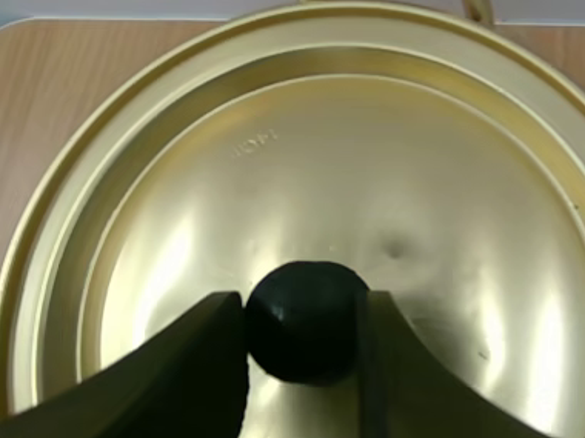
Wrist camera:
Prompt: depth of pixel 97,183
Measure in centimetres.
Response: 16.1 centimetres

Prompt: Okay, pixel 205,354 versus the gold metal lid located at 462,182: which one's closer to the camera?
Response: pixel 205,354

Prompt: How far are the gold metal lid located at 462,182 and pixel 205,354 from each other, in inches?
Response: 3.0 inches

